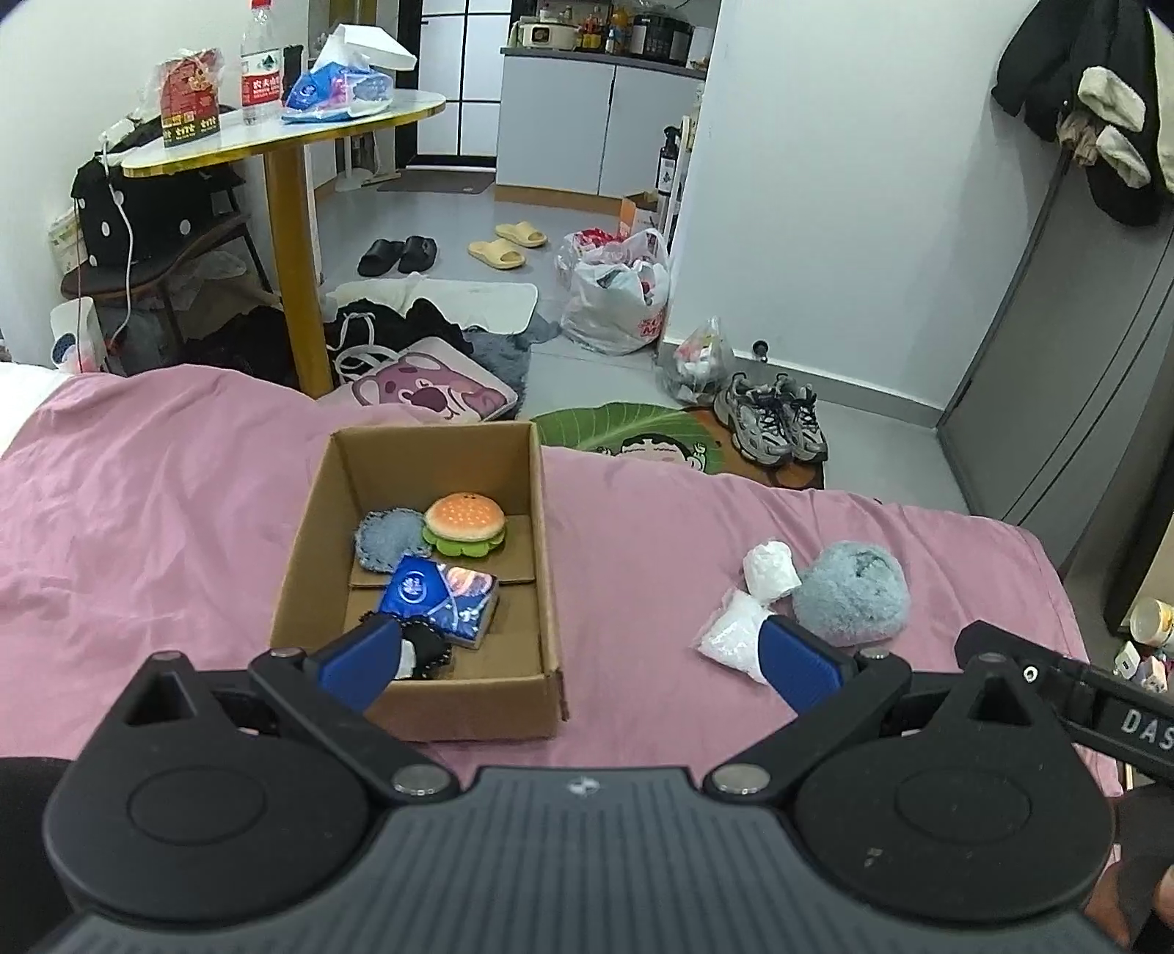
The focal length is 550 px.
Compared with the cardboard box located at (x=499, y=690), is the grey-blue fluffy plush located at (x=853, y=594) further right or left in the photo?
right

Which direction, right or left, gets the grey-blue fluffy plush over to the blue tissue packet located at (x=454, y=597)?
left

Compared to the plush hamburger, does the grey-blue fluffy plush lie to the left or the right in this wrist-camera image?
right

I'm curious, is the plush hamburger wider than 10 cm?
No.

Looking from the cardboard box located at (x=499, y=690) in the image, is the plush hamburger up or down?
up

